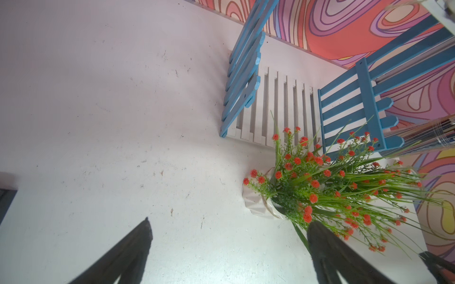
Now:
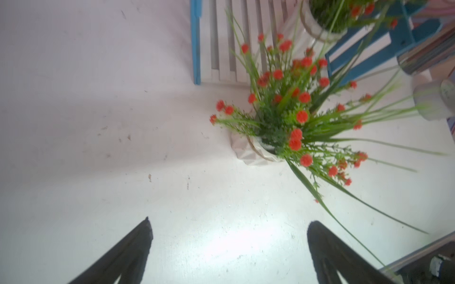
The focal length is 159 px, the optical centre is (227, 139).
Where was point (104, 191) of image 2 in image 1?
[132, 218]
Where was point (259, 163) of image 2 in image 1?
[265, 216]
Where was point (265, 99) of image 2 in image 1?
[285, 176]
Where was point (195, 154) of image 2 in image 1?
[212, 197]
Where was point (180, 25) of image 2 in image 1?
[216, 88]
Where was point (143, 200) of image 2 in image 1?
[162, 232]
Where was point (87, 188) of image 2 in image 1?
[118, 213]
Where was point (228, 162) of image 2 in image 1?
[237, 209]
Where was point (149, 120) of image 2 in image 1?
[181, 161]
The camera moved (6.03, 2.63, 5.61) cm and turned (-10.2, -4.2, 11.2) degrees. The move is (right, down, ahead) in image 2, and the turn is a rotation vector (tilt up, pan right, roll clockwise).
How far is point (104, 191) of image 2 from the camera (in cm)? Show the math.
Same point in image 1: (132, 218)
Lens distortion: small, but non-square pixels can throw off triangulation
Estimated depth ≈ 21.8 cm
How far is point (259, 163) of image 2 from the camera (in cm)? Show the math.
Same point in image 1: (265, 216)
Lens distortion: small
Without the rotation = (265, 216) rotated by (10.2, 4.2, -11.2) degrees = (286, 176)
Shift in x = 286 - 259 = 27 px
Pixels from centre = 286 - 227 = 59 px
Depth = (focal length · move right - pixels from centre · move ahead) / shift = (159 · 6.03 - 59 · 5.61) / 27 = (958.77 - 330.99) / 27 = 627.78 / 27 = 23.3 cm
